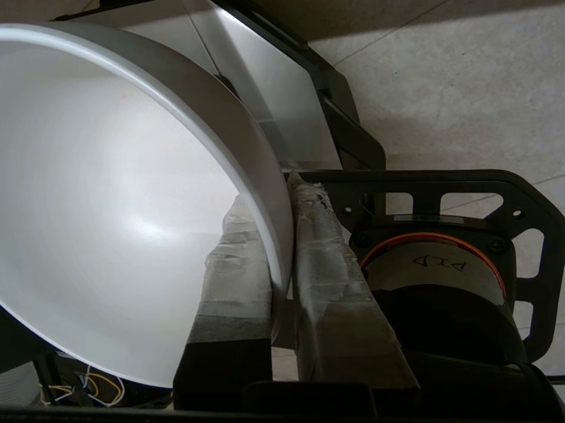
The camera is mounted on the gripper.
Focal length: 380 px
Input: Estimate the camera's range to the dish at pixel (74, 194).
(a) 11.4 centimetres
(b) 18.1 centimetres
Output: b
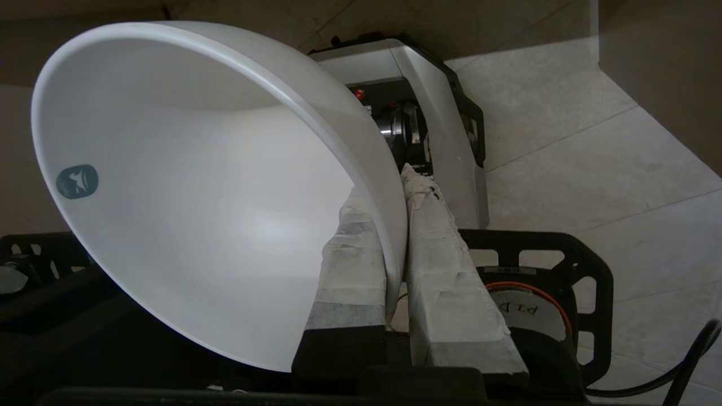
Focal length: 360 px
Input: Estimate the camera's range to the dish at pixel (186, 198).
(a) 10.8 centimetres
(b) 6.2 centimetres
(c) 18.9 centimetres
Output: c
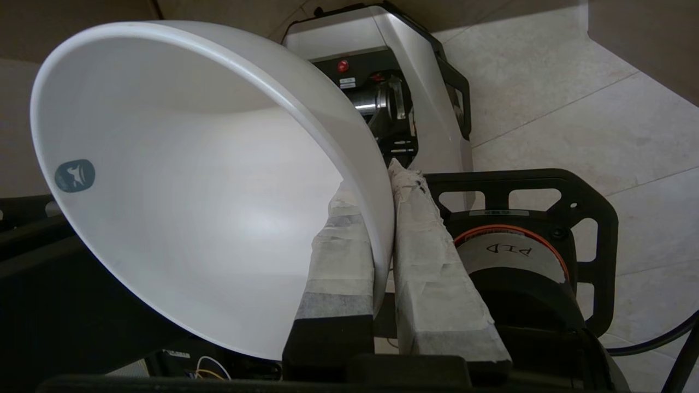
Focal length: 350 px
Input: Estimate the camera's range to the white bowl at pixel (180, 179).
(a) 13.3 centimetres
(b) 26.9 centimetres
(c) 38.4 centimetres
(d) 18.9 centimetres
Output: d
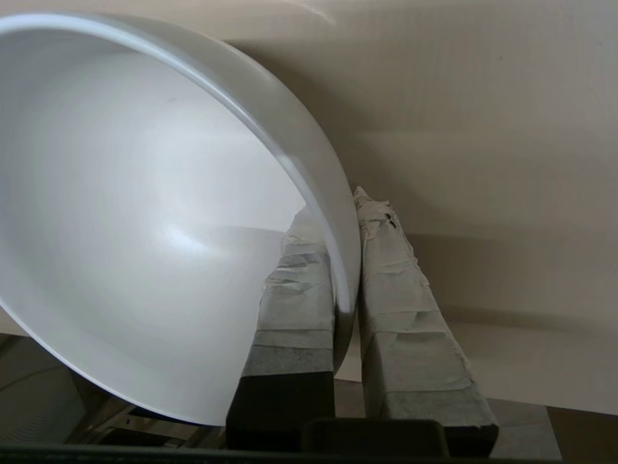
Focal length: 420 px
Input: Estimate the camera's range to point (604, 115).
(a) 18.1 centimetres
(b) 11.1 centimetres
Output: b
